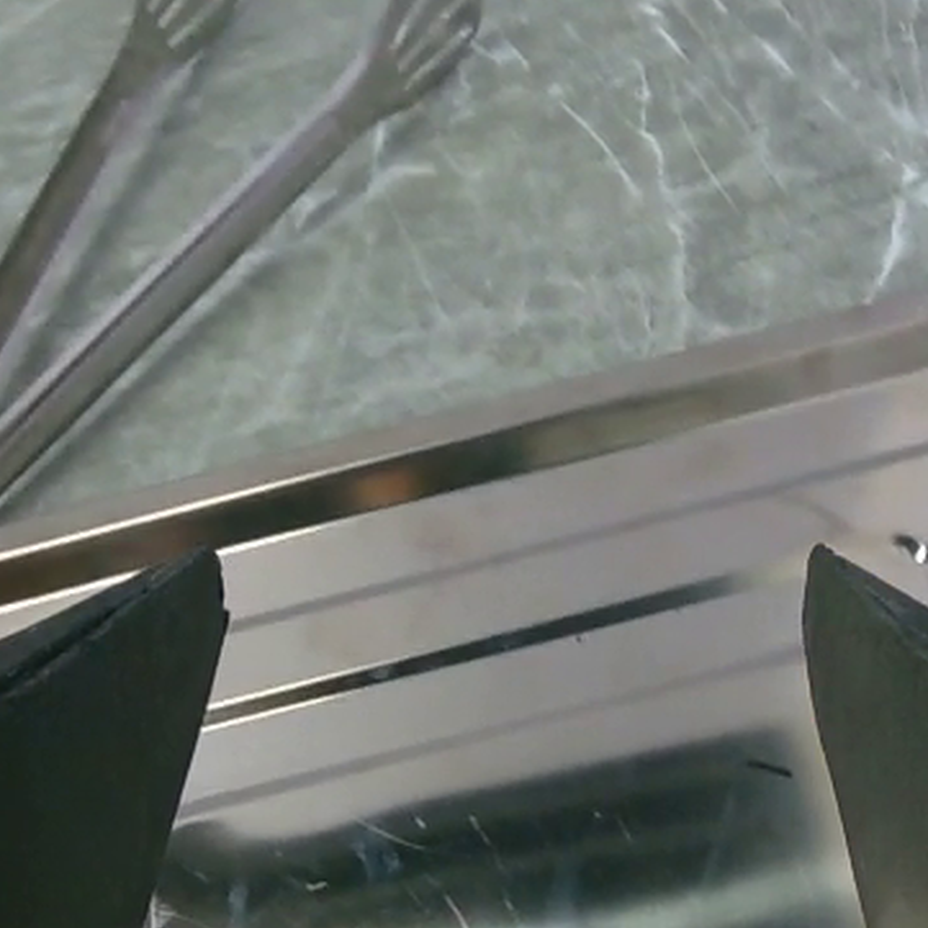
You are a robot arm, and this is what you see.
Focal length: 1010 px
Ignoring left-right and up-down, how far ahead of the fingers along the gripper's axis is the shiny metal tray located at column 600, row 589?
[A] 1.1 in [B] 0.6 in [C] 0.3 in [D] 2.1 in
[D] 2.1 in

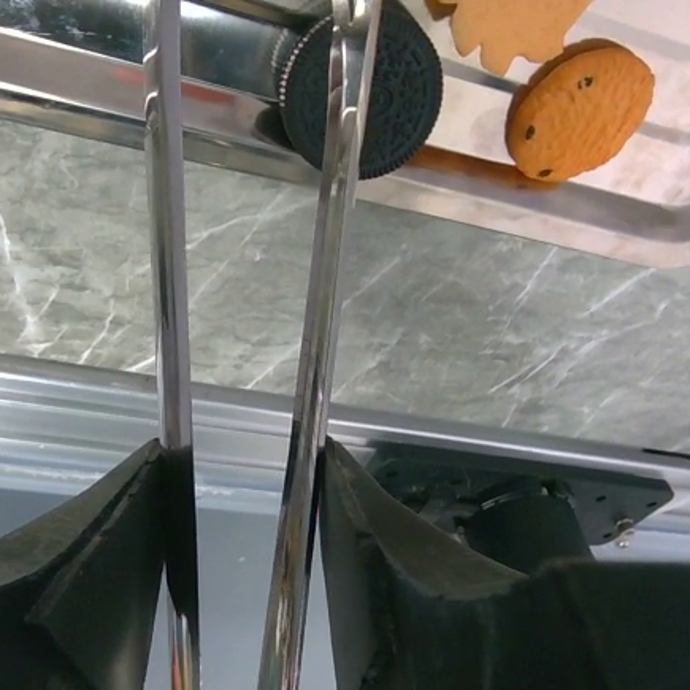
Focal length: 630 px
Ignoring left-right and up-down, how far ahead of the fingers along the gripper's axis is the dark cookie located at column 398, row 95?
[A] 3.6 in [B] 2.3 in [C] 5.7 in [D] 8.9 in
[A] 3.6 in

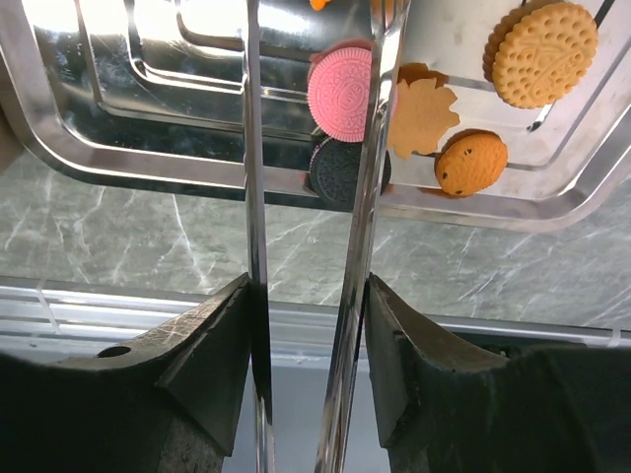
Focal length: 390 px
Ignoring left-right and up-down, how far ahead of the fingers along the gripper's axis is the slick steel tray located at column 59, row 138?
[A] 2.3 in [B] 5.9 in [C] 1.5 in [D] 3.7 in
[D] 3.7 in

